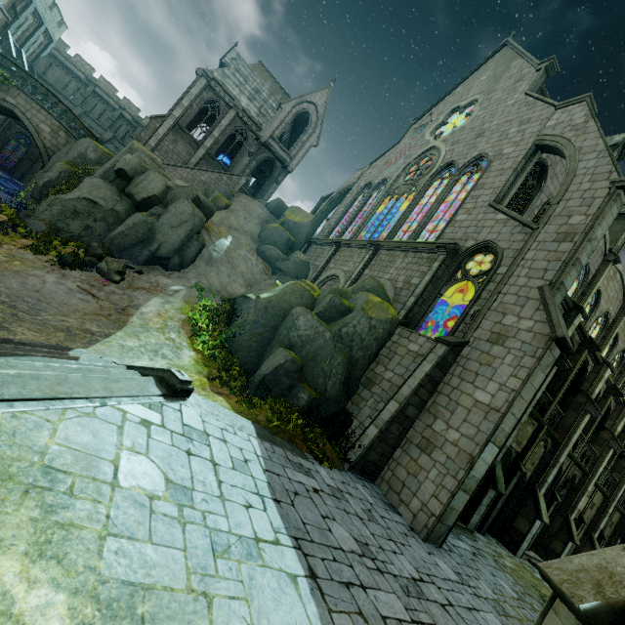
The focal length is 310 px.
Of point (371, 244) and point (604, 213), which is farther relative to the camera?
point (371, 244)

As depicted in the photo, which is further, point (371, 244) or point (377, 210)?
point (377, 210)

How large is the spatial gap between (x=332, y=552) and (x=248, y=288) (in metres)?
16.0

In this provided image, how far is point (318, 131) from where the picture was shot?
33219 mm

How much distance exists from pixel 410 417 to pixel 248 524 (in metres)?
8.29

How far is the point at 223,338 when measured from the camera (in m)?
14.0

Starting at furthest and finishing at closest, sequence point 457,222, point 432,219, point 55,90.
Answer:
1. point 55,90
2. point 432,219
3. point 457,222

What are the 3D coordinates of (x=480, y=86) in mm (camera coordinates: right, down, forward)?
(12676, -17012, 23516)

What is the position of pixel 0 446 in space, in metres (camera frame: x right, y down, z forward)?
(-3.31, 1.43, 3.32)

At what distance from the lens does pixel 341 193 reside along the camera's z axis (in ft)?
104

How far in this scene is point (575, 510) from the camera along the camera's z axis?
2045cm

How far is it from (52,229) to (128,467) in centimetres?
1650

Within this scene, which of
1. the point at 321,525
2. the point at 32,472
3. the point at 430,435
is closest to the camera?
the point at 32,472

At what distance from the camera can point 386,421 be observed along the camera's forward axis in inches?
442

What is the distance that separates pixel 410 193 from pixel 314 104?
18.1m

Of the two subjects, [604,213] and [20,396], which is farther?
[604,213]

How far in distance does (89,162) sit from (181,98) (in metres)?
11.6

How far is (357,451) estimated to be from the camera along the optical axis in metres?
11.1

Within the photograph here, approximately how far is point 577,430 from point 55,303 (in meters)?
25.9

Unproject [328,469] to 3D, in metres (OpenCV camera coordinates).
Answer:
(0.50, 4.83, 9.62)

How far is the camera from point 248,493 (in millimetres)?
5559

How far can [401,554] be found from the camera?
7496 millimetres

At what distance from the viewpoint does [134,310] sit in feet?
41.2
